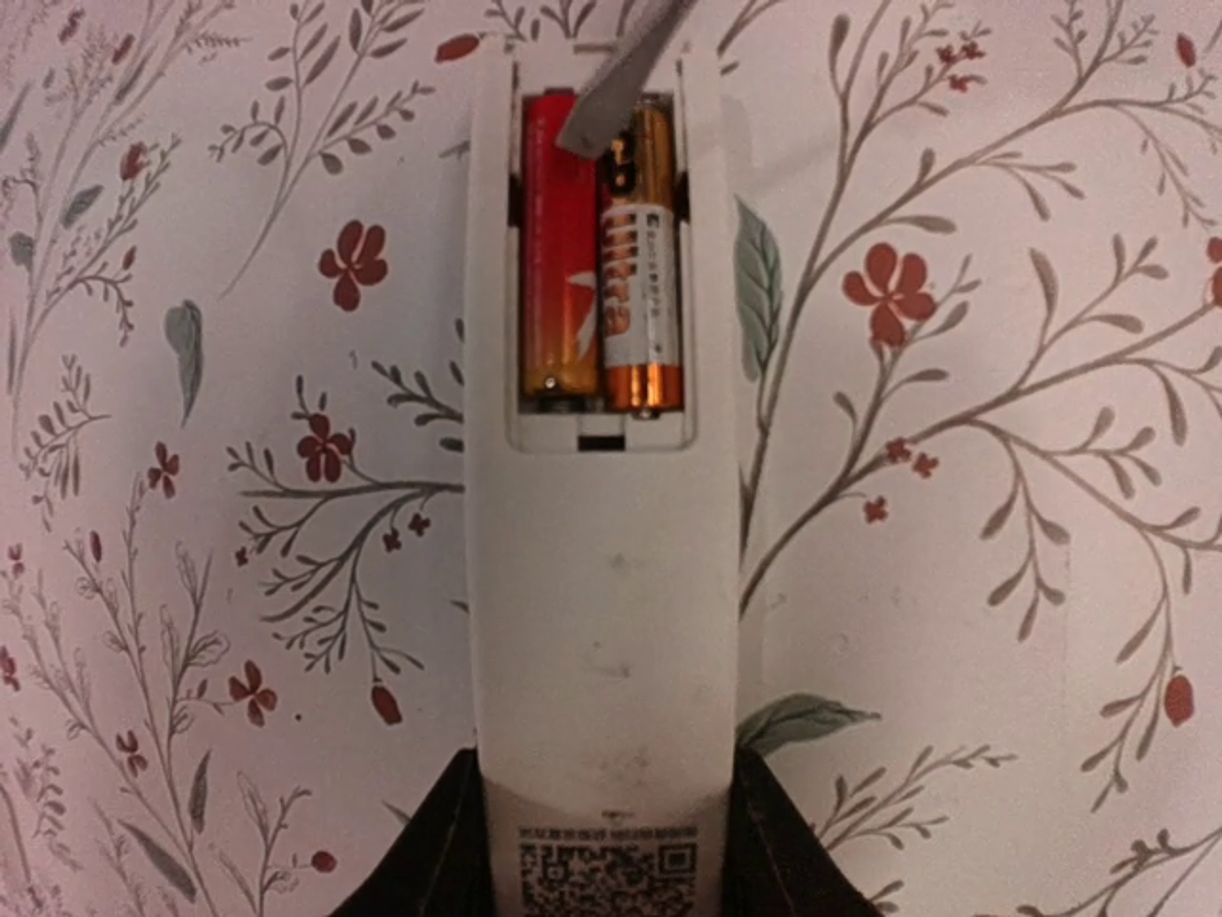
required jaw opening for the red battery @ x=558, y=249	1.0 cm
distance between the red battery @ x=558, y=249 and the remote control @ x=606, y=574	4.1 cm
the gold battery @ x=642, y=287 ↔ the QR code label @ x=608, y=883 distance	8.2 cm
